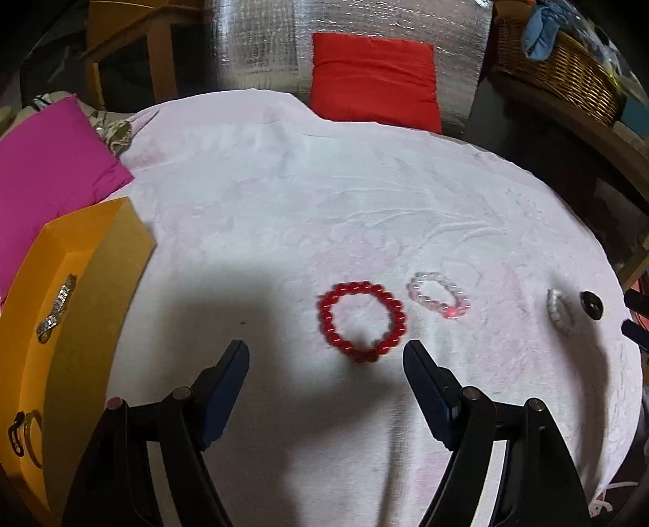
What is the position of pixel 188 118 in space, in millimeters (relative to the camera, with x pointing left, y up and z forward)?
(296, 349, 400)

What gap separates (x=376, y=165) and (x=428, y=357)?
298mm

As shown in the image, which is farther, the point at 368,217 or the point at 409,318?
the point at 368,217

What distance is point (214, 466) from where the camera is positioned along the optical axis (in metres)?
0.11

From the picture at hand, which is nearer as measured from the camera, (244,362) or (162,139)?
(244,362)

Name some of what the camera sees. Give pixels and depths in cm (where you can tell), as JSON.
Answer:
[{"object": "black ring", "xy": [591, 305]}, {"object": "wicker basket", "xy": [564, 69]}, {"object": "red bead bracelet", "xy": [361, 322]}, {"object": "white bead bracelet", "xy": [559, 310]}, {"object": "gold bangle", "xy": [28, 443]}, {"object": "red cloth", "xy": [373, 81], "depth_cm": 54.4}]

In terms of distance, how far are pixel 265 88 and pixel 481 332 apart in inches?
39.30

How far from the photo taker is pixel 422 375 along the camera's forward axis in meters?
0.09

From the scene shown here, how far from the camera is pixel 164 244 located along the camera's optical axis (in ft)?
0.71

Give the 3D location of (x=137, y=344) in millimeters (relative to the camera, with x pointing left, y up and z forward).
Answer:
(146, -52, 151)

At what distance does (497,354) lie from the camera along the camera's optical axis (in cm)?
15.2

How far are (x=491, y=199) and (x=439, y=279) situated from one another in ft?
0.70

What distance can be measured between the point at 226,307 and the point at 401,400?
14.0 cm

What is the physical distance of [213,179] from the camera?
0.30m

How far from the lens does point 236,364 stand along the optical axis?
0.10 metres

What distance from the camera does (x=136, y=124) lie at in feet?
1.21

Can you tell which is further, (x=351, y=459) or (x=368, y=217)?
(x=368, y=217)

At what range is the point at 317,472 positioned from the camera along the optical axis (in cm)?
11.1
